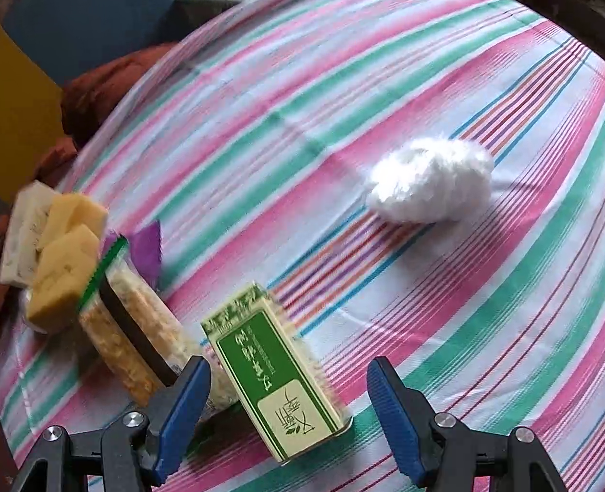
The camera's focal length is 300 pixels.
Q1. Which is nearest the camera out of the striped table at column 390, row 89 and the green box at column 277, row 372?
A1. green box

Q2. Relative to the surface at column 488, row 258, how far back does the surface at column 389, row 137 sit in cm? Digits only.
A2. 4.2

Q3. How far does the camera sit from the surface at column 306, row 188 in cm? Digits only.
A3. 17.0

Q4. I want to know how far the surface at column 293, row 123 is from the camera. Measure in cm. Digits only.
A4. 19.3

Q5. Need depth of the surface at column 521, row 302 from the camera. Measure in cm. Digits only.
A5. 11.4

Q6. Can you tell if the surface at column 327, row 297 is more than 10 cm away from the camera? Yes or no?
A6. yes

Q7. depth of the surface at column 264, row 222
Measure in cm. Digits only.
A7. 16.9

